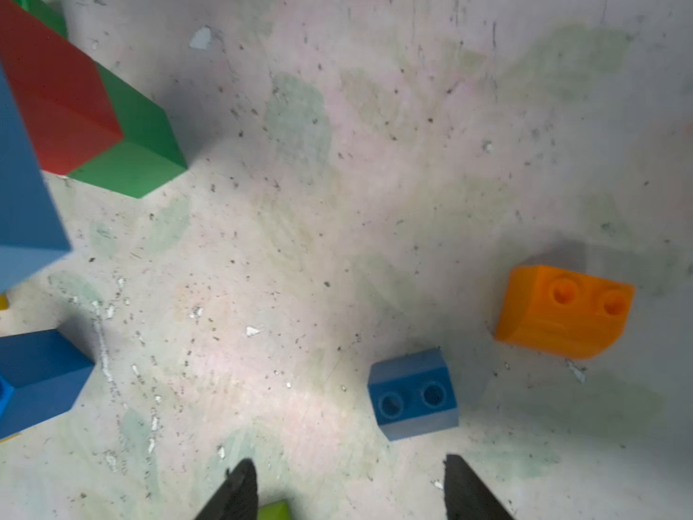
- How far away from the fingertips is the small orange brick at column 564, row 311, in centimetres? A rough figure will do.
- Approximately 9 centimeters
- Which way should you move, and how far in each direction, so you point directly at the small dark-blue brick at column 414, row 395, in centimetres? A rough figure will do.
- 3 centimeters right, 0 centimeters up
- How far ahead of the fingertips, along the approach axis, is the small dark-blue brick at column 414, row 395, in centimetres? A rough figure will do.
- Approximately 3 centimeters
